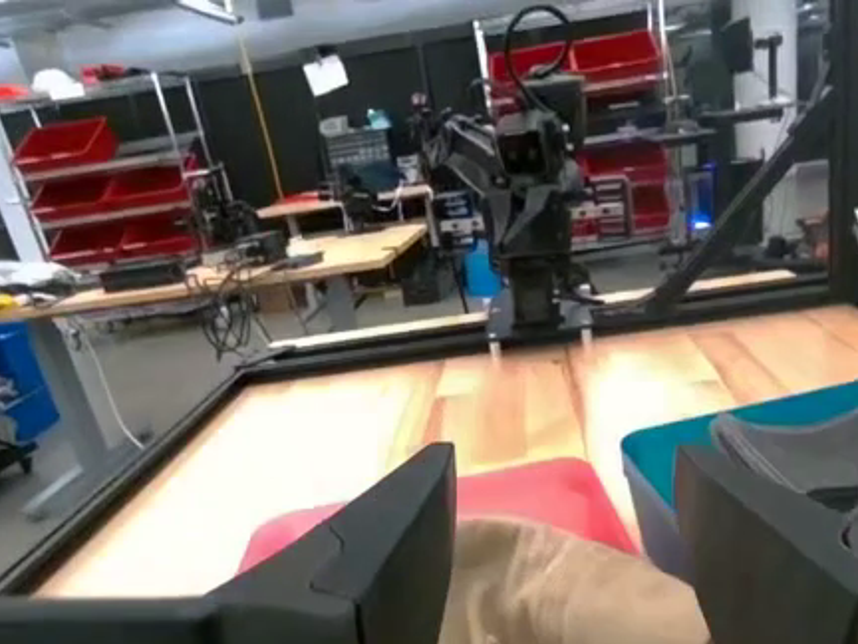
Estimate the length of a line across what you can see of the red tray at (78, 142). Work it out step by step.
Real span ≈ 77.4 cm
Edges: (15, 151), (113, 137)
Apparent span = √((113 - 15)² + (151 - 137)²) = 99 px
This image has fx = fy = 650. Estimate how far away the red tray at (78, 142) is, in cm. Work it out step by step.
Distance = focal length × real span / apparent span = 650 × 77.4 / 99 = 508.2 cm
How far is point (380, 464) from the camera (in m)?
0.56
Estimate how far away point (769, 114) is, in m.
3.55
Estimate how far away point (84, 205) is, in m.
4.99
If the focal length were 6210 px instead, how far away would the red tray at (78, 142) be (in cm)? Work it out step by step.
Distance = focal length × real span / apparent span = 6210 × 77.4 / 99 = 4855.1 cm
